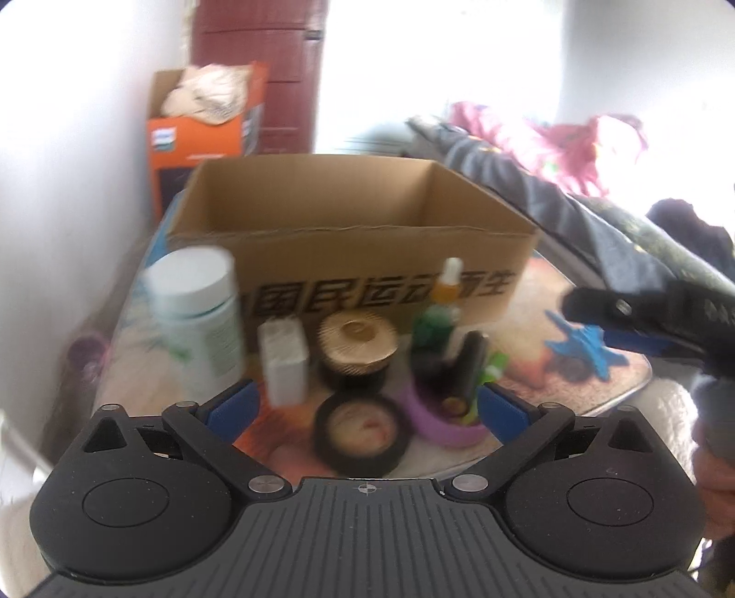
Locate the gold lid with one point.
(355,352)
